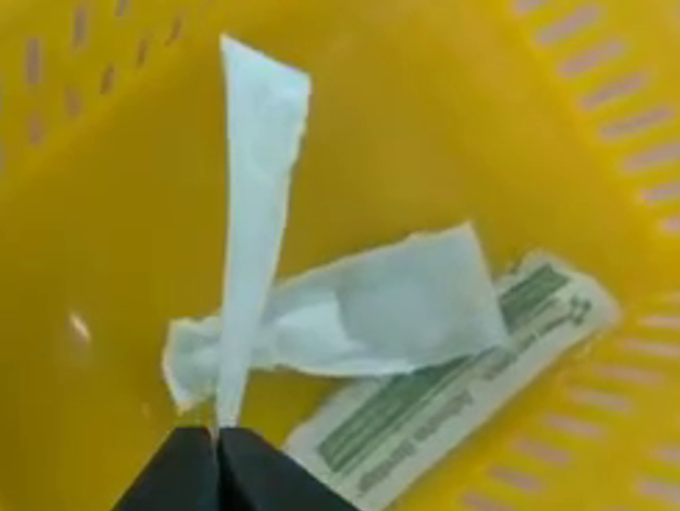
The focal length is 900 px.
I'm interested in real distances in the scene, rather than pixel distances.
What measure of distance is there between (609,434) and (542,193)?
4.6 cm

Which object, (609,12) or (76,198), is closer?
(76,198)

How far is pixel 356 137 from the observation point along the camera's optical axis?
0.536 feet

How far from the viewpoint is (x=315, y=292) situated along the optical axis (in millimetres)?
153

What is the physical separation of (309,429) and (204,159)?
0.160 feet

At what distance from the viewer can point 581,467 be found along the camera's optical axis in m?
0.154

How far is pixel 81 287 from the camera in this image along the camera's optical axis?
0.465ft

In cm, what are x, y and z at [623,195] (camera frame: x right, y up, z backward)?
(5.0, 1.0, -18.1)

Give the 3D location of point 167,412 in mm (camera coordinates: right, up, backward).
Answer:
(-28, -26, -146)

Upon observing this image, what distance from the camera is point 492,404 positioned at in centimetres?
16.6

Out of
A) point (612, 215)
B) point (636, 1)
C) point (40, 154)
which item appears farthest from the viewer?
point (612, 215)

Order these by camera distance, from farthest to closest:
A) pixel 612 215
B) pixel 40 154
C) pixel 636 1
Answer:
pixel 612 215, pixel 636 1, pixel 40 154

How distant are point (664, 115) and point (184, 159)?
0.081 m

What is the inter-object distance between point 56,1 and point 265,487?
5.5 centimetres

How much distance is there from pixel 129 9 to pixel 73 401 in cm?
6.2

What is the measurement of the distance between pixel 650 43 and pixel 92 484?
4.54 inches

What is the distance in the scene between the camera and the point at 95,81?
0.128 meters

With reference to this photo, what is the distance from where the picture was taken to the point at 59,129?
133 millimetres

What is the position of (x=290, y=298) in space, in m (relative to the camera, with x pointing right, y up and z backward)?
(-0.009, -0.007, -0.152)

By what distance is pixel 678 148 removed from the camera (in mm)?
171

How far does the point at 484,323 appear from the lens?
165 millimetres

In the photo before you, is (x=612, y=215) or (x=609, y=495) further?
(x=612, y=215)
